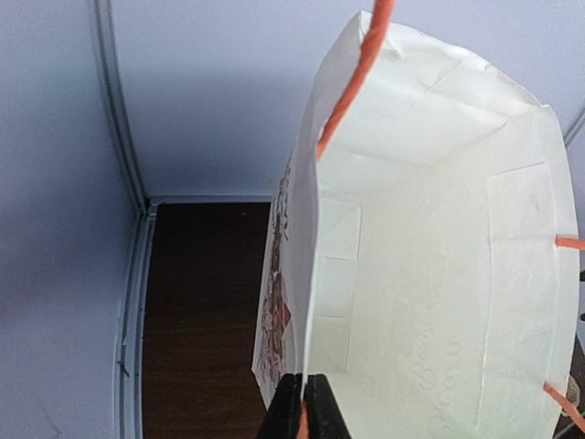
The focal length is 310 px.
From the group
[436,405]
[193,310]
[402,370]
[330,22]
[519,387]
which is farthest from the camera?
[193,310]

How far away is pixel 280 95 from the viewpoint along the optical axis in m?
0.541

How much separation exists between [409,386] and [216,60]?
21.04 inches

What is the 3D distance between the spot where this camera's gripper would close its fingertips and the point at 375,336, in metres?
0.113

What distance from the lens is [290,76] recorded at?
51.4 centimetres

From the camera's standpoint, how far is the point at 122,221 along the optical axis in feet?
1.825

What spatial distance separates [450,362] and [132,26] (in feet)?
1.939

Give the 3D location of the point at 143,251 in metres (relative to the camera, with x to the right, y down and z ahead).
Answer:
(-0.324, 0.046, 0.578)

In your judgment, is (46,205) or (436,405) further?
(46,205)

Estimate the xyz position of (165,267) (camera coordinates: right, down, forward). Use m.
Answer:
(-0.267, 0.076, 0.565)

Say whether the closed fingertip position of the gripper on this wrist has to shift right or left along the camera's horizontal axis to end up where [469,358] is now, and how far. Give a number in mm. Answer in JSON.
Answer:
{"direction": "right", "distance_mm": 89}

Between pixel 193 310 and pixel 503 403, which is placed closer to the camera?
pixel 503 403

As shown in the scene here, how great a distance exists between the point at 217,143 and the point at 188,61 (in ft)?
0.609

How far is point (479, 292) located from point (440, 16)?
21.29 inches

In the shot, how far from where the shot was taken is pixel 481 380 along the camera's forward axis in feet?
0.424

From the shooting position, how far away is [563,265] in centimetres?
11.4

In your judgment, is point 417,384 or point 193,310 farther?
point 193,310

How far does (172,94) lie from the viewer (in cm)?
49.7

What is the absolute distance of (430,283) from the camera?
17.1 cm

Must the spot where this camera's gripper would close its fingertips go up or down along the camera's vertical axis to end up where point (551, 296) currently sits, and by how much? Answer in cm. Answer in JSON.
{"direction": "up", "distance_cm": 1.9}

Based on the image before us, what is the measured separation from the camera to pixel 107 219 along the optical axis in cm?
48.3

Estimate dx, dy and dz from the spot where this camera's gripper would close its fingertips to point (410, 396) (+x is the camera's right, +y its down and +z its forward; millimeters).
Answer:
(62, 44, 59)

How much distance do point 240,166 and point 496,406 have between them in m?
0.633

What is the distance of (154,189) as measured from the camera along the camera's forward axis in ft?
2.176

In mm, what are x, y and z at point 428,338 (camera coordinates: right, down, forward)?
(75, 64, 162)

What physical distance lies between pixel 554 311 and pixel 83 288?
52.4 cm

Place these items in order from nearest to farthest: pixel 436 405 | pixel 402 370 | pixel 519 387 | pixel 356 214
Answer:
pixel 519 387
pixel 436 405
pixel 402 370
pixel 356 214
